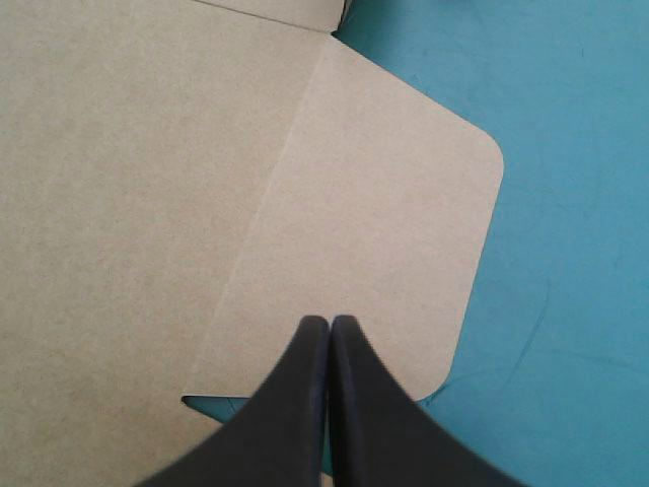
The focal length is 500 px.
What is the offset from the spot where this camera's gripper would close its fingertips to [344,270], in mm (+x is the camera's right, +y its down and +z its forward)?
(8, -11, 92)

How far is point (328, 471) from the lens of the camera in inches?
6.89

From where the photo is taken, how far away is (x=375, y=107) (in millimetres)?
234

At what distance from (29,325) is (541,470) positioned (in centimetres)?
21.2

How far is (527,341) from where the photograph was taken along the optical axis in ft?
0.654

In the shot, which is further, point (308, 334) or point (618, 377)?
point (618, 377)

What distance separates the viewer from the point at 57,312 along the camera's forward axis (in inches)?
8.48

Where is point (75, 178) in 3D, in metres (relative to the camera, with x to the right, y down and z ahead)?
(-0.115, -0.019, 0.234)

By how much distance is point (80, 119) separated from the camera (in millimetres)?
243

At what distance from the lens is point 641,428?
0.616ft

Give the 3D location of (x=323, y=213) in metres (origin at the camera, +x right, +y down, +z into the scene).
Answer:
(0.000, -0.003, 0.222)

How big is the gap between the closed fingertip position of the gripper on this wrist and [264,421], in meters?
0.048

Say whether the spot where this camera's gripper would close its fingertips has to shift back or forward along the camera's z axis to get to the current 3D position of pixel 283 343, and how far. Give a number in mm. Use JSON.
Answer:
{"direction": "forward", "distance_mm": 83}

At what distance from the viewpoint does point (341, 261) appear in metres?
0.215

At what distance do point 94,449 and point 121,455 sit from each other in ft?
0.036

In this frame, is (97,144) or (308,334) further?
(97,144)

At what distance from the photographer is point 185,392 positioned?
203 millimetres

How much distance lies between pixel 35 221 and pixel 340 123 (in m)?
0.145

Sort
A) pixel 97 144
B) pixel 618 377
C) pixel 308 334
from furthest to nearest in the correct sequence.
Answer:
1. pixel 97 144
2. pixel 618 377
3. pixel 308 334

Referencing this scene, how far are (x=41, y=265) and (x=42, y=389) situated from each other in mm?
52

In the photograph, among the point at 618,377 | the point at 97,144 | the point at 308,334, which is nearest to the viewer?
the point at 308,334

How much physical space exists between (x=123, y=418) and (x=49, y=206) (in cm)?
10.1

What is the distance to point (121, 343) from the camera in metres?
0.209

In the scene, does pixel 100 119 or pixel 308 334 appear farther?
pixel 100 119

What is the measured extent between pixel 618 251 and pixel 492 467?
0.571 feet

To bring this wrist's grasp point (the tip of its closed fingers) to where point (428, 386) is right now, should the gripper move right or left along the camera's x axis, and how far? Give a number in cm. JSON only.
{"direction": "right", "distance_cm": 4.0}

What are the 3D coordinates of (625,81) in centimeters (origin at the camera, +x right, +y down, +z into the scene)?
(13.7, -6.3, 23.0)
